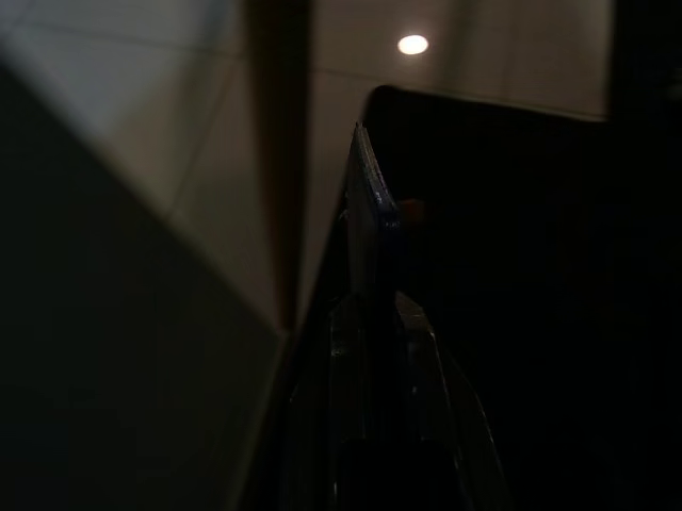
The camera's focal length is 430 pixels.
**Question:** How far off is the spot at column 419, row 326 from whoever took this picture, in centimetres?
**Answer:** 8 centimetres

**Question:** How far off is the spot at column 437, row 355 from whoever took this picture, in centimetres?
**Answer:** 8 centimetres

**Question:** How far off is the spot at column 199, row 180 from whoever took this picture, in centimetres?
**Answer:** 78 centimetres

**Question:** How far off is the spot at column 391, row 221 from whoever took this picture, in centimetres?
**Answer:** 8 centimetres

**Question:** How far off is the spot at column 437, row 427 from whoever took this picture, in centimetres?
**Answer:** 7 centimetres

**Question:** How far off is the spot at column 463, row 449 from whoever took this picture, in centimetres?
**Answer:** 7 centimetres

